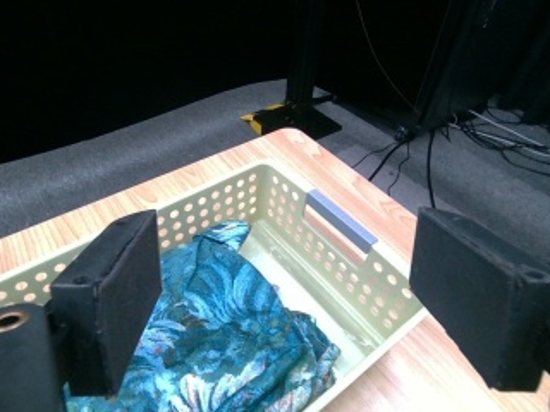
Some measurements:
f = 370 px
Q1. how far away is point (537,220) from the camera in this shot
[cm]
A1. 139.9 cm

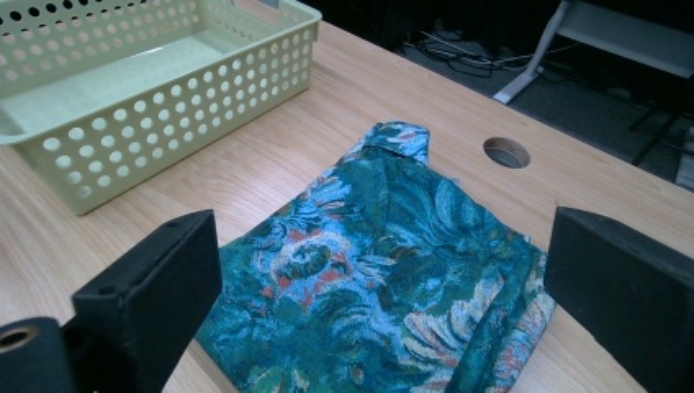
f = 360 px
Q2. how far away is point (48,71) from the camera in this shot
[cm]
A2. 36.4 cm

